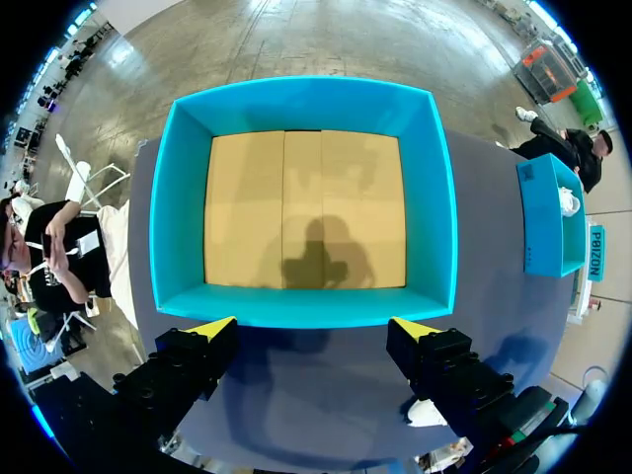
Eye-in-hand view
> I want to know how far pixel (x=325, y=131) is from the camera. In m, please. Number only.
0.338
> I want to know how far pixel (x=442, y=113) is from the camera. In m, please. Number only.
1.085
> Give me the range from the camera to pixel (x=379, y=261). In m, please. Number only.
0.340
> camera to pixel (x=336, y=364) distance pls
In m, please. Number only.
0.344
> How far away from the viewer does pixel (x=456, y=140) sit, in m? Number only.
0.346
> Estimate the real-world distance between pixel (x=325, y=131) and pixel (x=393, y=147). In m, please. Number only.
0.129
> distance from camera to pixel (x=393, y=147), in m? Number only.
0.339
